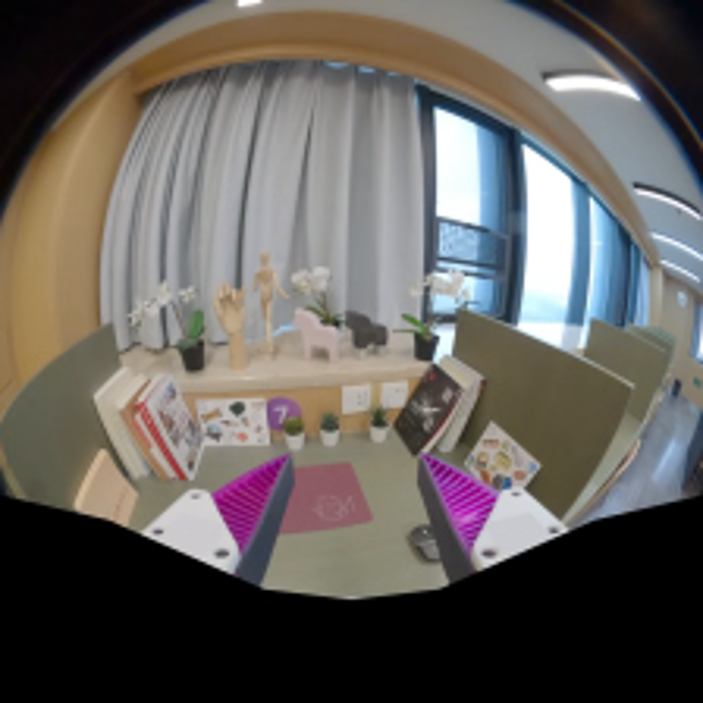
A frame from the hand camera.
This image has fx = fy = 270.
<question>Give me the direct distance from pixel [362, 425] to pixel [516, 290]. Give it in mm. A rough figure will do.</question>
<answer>1303 mm</answer>
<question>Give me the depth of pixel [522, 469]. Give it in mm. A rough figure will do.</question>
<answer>518 mm</answer>
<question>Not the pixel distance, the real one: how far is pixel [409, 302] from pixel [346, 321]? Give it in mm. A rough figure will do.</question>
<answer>457 mm</answer>
